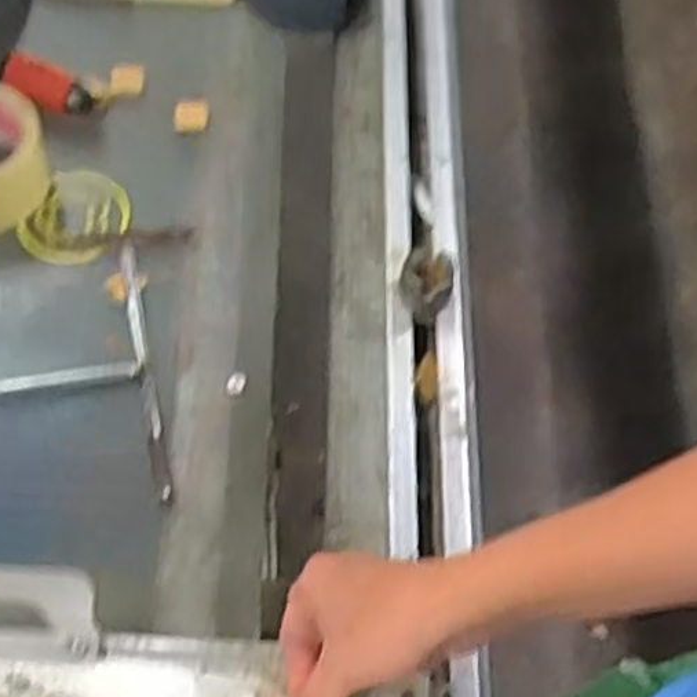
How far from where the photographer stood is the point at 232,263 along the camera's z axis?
0.75 meters

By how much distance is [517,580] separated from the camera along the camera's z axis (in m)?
0.45

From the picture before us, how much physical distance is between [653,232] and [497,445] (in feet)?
1.50

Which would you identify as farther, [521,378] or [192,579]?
[521,378]

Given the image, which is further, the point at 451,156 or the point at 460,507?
the point at 451,156

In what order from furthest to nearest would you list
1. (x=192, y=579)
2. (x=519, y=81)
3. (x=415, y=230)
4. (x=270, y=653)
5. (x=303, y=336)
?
(x=519, y=81)
(x=303, y=336)
(x=415, y=230)
(x=192, y=579)
(x=270, y=653)

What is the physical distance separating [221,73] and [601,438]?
928mm

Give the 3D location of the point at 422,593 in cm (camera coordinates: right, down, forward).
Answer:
(3.5, 11.5, 47.1)

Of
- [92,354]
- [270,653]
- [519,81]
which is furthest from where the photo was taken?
[519,81]

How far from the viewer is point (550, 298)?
5.494ft

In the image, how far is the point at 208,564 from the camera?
62.6 cm

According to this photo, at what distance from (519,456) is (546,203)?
0.44 m

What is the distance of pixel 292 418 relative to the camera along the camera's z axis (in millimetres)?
1575

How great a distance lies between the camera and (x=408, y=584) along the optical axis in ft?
1.57

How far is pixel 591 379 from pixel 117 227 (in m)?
1.01

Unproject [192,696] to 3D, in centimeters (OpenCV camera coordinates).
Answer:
(-8.5, 18.9, 53.4)

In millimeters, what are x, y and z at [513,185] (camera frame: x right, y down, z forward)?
(277, -271, 1782)

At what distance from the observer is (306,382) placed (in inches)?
61.49

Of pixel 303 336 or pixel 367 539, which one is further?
pixel 303 336

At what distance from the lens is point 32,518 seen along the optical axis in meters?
0.65

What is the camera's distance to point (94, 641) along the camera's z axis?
0.54 meters

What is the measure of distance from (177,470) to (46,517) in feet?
0.29

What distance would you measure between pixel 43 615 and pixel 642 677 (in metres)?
0.32
